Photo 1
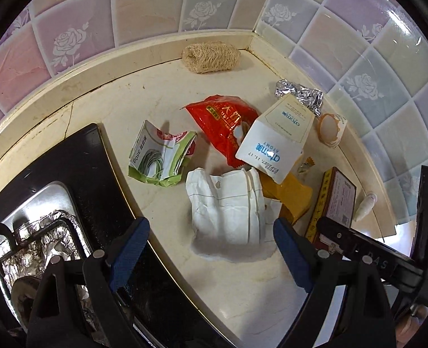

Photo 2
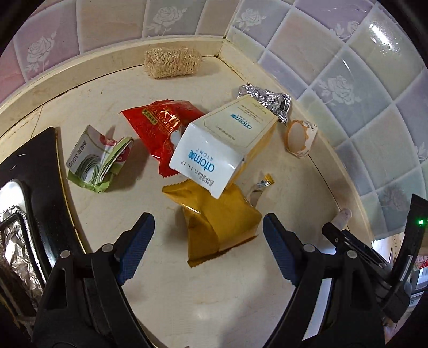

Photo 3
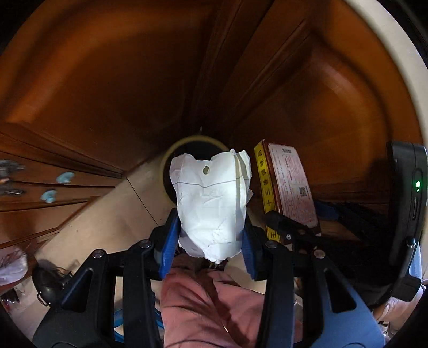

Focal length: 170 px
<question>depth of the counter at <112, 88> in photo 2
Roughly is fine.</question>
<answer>7 inches</answer>
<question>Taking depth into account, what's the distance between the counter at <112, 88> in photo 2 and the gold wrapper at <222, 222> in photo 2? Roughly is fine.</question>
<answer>8 inches</answer>
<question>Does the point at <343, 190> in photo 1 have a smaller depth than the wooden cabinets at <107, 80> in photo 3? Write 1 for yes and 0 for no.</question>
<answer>0</answer>
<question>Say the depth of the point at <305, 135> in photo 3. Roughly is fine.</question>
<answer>9 inches</answer>
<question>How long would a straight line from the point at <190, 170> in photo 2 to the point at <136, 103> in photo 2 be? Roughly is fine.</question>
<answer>5 inches</answer>
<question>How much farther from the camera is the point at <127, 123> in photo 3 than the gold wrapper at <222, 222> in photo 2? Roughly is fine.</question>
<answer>4 inches</answer>
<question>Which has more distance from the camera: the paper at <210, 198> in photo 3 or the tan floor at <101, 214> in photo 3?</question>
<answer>the tan floor</answer>
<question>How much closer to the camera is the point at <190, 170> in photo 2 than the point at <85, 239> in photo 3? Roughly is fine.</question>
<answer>18 inches</answer>
